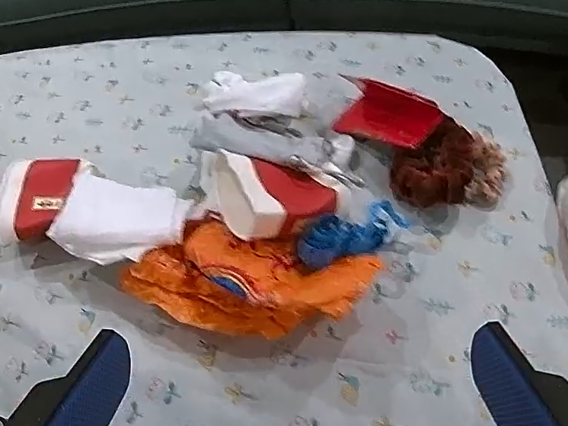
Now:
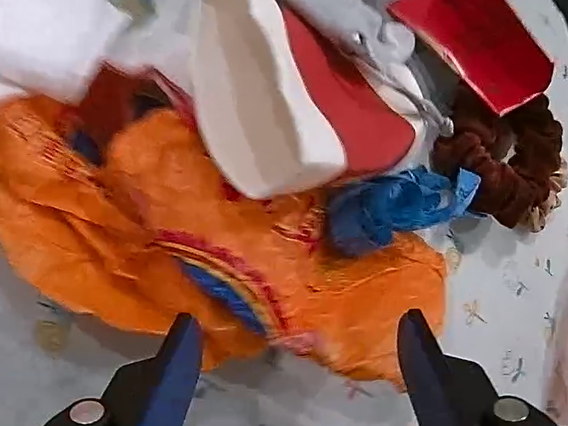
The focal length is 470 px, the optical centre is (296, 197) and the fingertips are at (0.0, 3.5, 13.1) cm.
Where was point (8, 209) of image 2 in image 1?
[166, 298]
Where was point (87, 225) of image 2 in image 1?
[207, 296]
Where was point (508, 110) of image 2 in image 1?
[420, 143]
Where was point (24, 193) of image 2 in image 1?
[172, 289]
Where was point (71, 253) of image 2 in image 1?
[202, 308]
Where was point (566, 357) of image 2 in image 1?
out of view
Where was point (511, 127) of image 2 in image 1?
[436, 148]
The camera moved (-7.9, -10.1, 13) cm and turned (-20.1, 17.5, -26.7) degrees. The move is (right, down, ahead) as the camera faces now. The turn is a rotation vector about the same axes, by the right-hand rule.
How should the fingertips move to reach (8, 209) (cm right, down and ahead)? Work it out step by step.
Match in image 1: (166, 298)
Lens distortion: large, but it mostly cancels out here
Without the rotation = (166, 298) rotated by (20.1, -17.5, 26.7) degrees = (-5, 20)
Parallax in y = 20 - 209 = -189 px
Pixels from centre = 20 - 197 = -177 px
Depth = (focal length * move down - pixels from centre * move ahead) / parallax = (470 * (-10.1) - (-177) * 13) / (-189) = (-4747 - (-2301)) / (-189) = -2446 / (-189) = 12.9 cm
Right of the camera: about -9.1 cm
Down from the camera: about 0.4 cm
Offset = (right, down, depth) - fingertips = (-9.1, 0.4, 12.9) - (0.0, 3.5, 13.1) = (-9.1, -3.1, -0.2) cm
Between the fingers? no
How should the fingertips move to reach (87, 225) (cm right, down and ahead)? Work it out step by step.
Match in image 1: (207, 296)
Lens distortion: large, but it mostly cancels out here
Without the rotation = (207, 296) rotated by (20.1, -17.5, 26.7) degrees = (46, 42)
Parallax in y = 42 - 225 = -183 px
Pixels from centre = 42 - 197 = -155 px
Depth = (focal length * move down - pixels from centre * move ahead) / parallax = (470 * (-10.1) - (-155) * 13) / (-183) = (-4747 - (-2015)) / (-183) = -2732 / (-183) = 14.9 cm
Right of the camera: about -7.2 cm
Down from the camera: about 1.0 cm
Offset = (right, down, depth) - fingertips = (-7.2, 1.0, 14.9) - (0.0, 3.5, 13.1) = (-7.2, -2.5, 1.8) cm
Between the fingers? no
